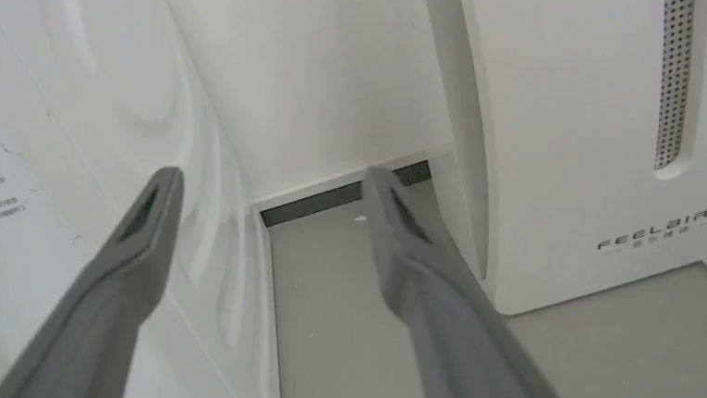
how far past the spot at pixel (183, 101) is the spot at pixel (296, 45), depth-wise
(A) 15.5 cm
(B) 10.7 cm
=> A
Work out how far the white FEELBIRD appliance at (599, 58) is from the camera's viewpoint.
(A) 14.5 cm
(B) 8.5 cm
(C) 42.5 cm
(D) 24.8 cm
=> C
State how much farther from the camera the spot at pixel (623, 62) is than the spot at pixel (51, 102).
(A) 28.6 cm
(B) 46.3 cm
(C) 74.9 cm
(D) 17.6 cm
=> D
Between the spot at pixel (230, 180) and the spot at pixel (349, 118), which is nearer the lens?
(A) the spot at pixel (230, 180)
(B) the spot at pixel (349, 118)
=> A
